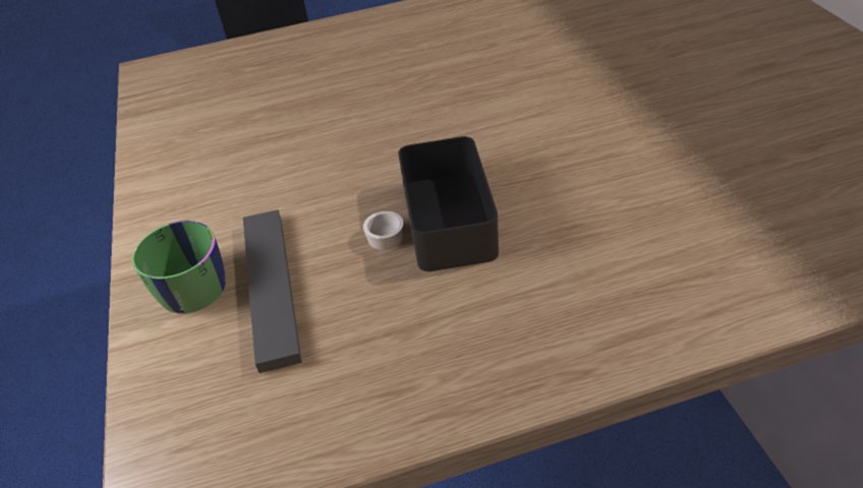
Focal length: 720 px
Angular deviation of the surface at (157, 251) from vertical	4°
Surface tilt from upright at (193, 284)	3°
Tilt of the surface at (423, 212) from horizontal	0°
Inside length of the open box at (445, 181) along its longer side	5 inches
